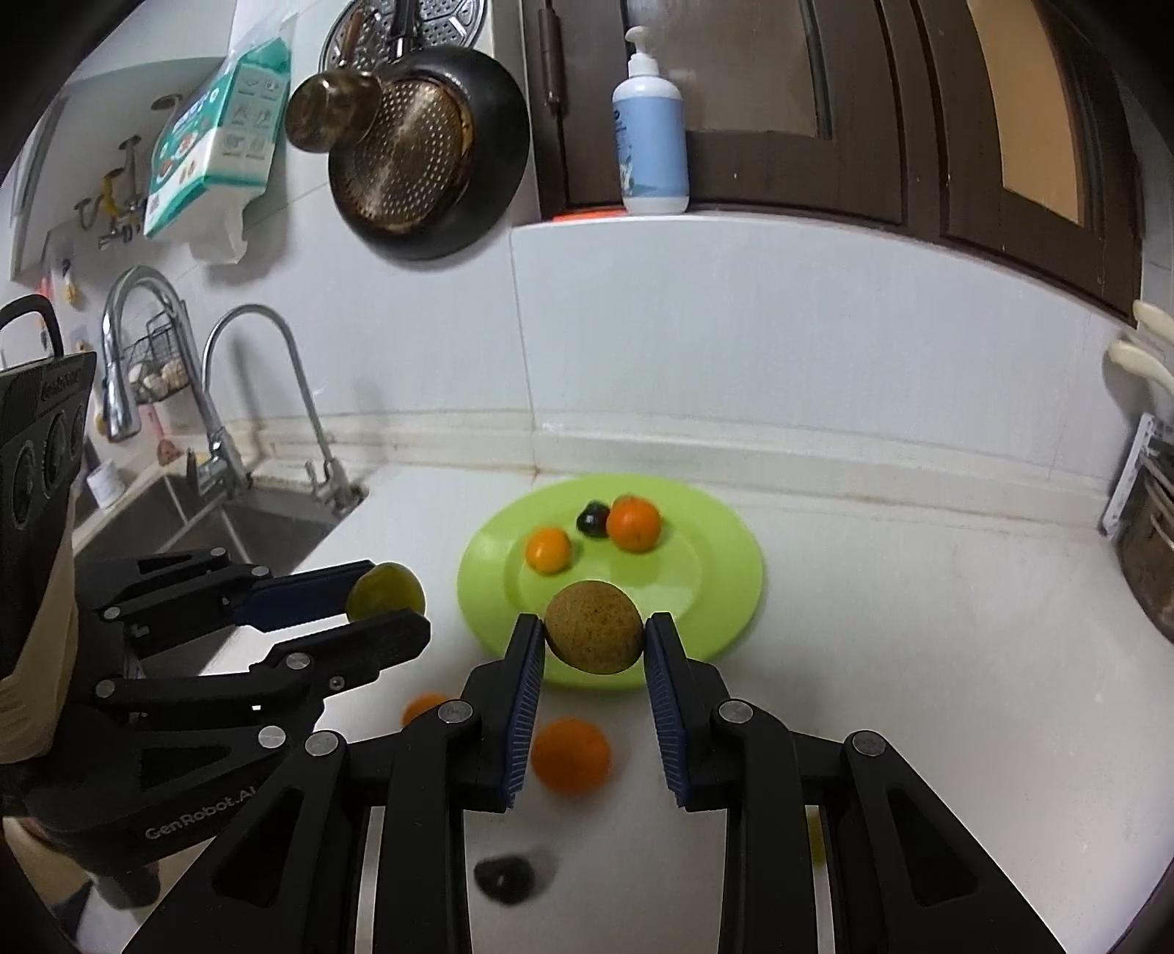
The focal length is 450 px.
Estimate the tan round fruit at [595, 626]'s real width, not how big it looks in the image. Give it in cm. 2.5 centimeters.
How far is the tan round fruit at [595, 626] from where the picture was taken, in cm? 10.8 centimeters.
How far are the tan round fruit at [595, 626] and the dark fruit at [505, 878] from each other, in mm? 141 millimeters.
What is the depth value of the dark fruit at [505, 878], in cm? 14.3 centimeters.
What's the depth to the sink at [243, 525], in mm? 462 millimeters.
